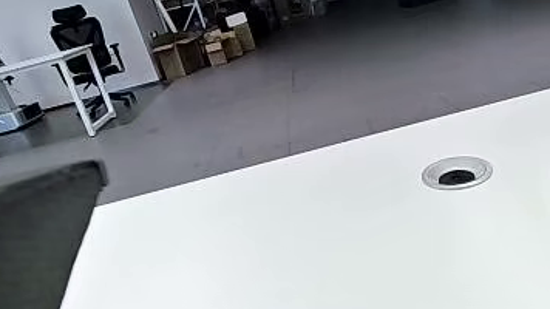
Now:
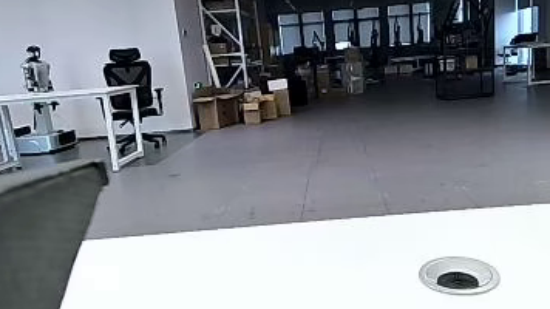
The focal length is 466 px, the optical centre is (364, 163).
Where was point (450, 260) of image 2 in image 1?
[447, 161]
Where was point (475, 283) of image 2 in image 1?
[472, 177]
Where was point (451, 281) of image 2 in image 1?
[451, 179]
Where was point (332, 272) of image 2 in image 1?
[346, 189]
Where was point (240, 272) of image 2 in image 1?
[264, 204]
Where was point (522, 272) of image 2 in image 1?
[511, 160]
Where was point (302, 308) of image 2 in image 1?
[328, 222]
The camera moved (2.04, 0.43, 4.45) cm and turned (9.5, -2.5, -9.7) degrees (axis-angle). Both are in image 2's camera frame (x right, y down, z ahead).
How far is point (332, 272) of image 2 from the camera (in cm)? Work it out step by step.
Match in image 1: (346, 189)
Lens distortion: small
Corrected for the turn = (346, 189) rotated by (-9.5, 2.5, 9.7) degrees = (355, 266)
Parallax in x = 355 − 332 = 23 px
Pixels from centre = 355 − 364 = -9 px
Depth = (focal length × move right − pixels from centre × move ahead) ÷ parallax = (466 × 2.04 − (-9) × 4.45) ÷ 23 = (950.64 − (-40.05)) ÷ 23 = 990.69 ÷ 23 = 43.1 cm
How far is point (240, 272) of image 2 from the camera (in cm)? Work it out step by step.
Match in image 1: (264, 204)
Lens distortion: small
Corrected for the turn = (264, 204) rotated by (-9.5, 2.5, 9.7) degrees = (271, 266)
Parallax in x = 271 − 240 = 31 px
Pixels from centre = 271 − 364 = -93 px
Depth = (focal length × move right − pixels from centre × move ahead) ÷ parallax = (466 × 2.04 − (-93) × 4.45) ÷ 31 = (950.64 − (-413.85)) ÷ 31 = 1364.49 ÷ 31 = 44.0 cm
